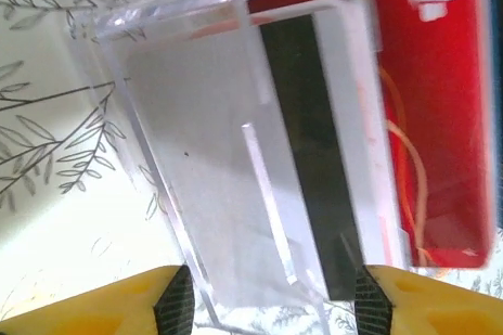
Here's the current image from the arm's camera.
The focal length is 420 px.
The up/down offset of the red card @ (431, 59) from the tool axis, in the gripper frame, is 1.7 inches up.
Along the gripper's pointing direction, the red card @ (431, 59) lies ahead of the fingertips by 1.2 inches.
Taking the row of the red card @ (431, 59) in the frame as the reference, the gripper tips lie below it.
